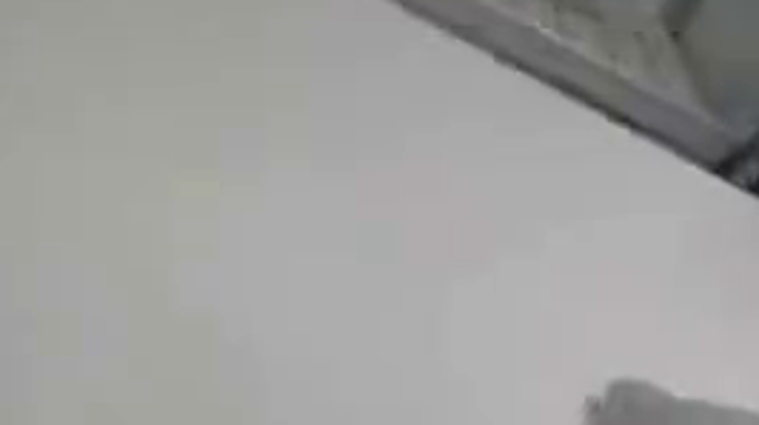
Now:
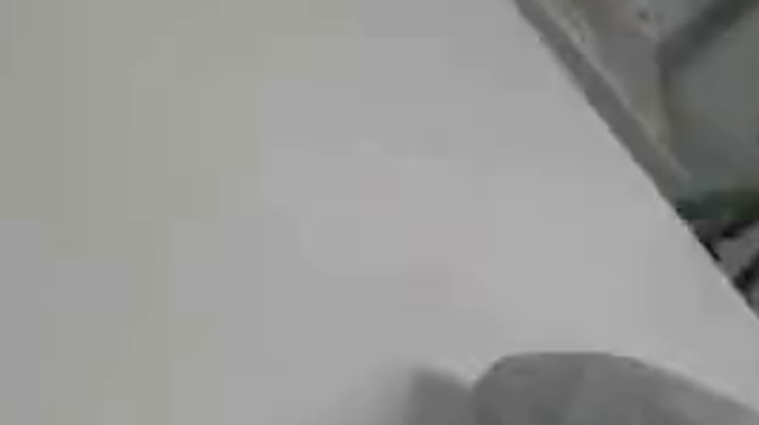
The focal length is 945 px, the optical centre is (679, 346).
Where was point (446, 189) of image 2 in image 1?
[501, 256]
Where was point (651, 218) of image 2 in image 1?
[697, 190]
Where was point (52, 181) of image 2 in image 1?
[210, 394]
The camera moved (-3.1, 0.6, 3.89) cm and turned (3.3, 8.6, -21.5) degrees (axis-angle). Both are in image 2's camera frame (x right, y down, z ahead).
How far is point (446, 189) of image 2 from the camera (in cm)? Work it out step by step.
Match in image 1: (501, 256)
Lens distortion: small
Without the rotation = (501, 256) rotated by (-3.3, -8.6, 21.5) degrees = (391, 220)
Parallax in x = 391 - 446 = -55 px
Pixels from centre = 391 - 679 = -288 px
Depth = (focal length · move right - pixels from centre · move ahead) / parallax = (945 · (-3.1) - (-288) · 3.89) / (-55) = (-2929.5 - (-1120.32)) / (-55) = -1809.18 / (-55) = 32.9 cm
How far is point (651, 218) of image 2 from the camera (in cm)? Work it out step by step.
Match in image 1: (697, 190)
Lens distortion: small
Without the rotation = (697, 190) rotated by (-3.3, -8.6, 21.5) degrees = (604, 235)
Parallax in x = 604 - 651 = -47 px
Pixels from centre = 604 - 679 = -75 px
Depth = (focal length · move right - pixels from centre · move ahead) / parallax = (945 · (-3.1) - (-75) · 3.89) / (-47) = (-2929.5 - (-291.75)) / (-47) = -2637.75 / (-47) = 56.1 cm
